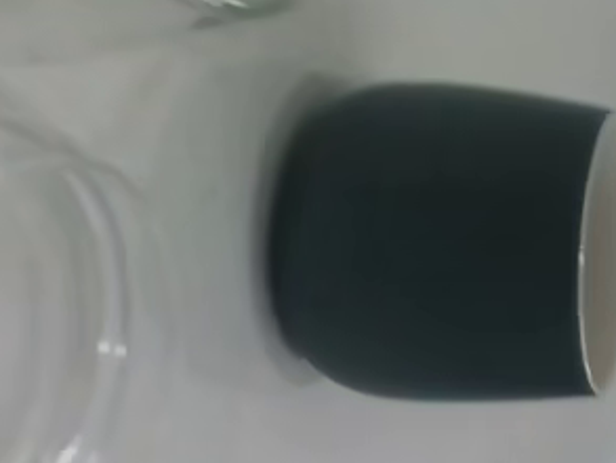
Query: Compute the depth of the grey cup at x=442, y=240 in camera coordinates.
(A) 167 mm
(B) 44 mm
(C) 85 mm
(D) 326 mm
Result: D
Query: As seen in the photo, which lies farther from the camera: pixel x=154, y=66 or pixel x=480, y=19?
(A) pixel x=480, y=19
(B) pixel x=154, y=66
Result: A
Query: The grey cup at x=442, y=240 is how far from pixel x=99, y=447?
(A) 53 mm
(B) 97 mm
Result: B
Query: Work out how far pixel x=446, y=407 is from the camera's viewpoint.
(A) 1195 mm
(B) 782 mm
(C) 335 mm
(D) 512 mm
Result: D
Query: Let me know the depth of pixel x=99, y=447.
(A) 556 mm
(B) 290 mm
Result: B
